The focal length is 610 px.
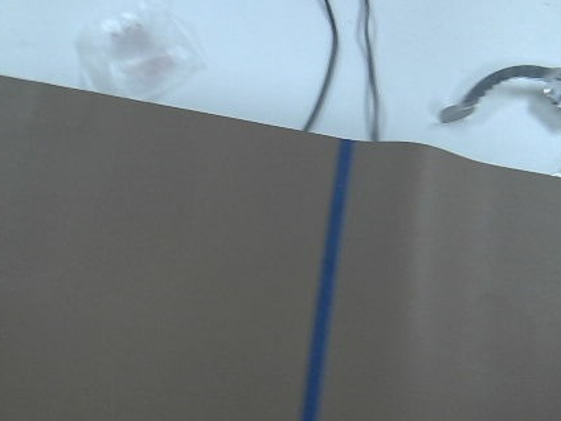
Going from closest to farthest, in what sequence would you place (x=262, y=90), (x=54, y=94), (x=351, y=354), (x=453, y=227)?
1. (x=351, y=354)
2. (x=453, y=227)
3. (x=54, y=94)
4. (x=262, y=90)

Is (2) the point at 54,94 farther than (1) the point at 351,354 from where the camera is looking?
Yes

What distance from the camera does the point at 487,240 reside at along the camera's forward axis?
41.3 centimetres

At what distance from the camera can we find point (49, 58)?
0.593 metres

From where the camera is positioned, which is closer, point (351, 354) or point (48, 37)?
point (351, 354)

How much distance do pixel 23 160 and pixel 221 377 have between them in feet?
0.686

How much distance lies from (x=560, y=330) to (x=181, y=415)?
0.241 meters

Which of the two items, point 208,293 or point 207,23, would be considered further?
point 207,23

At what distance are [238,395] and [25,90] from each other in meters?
0.273

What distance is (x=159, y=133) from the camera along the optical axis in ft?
1.449

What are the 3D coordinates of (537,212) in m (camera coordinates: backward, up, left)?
(-0.422, -0.001, -0.174)

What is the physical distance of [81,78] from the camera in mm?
584

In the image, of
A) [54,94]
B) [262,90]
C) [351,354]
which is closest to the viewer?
[351,354]

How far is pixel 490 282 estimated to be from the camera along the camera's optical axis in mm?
401

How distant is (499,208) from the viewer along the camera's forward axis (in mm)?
422

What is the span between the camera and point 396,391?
1.224ft

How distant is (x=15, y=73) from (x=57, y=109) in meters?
0.175

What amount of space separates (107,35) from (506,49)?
385mm

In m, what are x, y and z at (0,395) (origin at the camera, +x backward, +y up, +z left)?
(-0.368, -0.113, 0.171)

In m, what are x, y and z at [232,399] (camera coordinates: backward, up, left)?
(-0.369, -0.115, 0.029)

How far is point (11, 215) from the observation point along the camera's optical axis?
0.415m

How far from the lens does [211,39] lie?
23.67 inches

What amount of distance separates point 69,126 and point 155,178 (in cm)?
7.8
